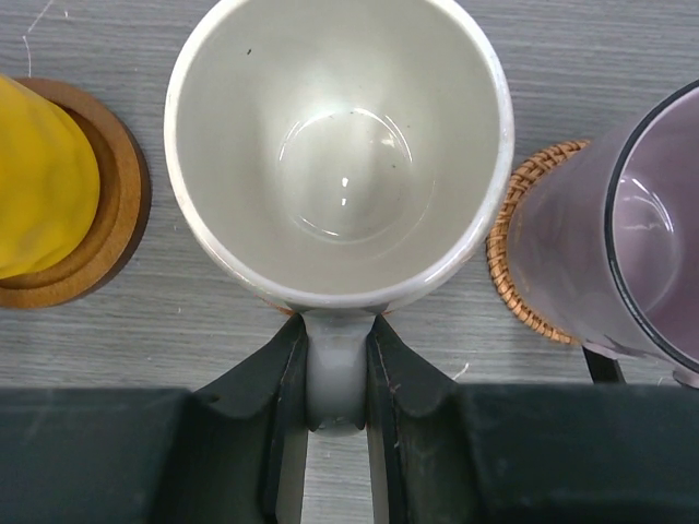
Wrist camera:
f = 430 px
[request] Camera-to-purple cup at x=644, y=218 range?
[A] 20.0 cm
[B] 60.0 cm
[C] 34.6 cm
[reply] A
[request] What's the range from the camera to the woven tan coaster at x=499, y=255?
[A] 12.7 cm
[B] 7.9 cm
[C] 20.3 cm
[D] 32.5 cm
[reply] C
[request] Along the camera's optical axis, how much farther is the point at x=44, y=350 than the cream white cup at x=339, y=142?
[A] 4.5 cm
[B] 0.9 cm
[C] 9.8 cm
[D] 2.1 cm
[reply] A
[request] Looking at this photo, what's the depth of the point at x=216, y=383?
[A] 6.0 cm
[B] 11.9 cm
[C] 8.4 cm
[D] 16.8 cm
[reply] C
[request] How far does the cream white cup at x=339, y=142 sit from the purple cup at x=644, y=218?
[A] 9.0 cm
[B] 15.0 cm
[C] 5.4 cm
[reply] B
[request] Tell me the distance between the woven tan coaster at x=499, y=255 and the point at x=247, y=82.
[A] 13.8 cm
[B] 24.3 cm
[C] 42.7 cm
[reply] A
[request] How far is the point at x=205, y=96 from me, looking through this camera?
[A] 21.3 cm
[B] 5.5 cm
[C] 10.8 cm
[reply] C
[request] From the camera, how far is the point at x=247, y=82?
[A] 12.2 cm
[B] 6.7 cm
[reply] A
